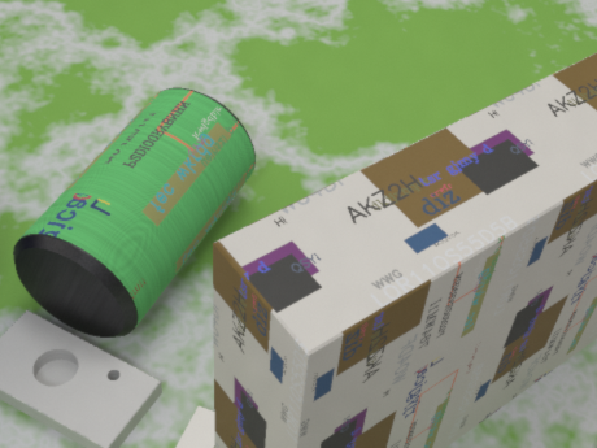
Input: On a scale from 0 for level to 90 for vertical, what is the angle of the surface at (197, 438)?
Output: Around 0 deg.
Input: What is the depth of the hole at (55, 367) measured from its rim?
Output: Around 0.9 centimeters.
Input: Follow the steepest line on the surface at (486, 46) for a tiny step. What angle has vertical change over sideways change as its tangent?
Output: Around 0 deg.
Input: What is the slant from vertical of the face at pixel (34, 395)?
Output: Around 90 deg.
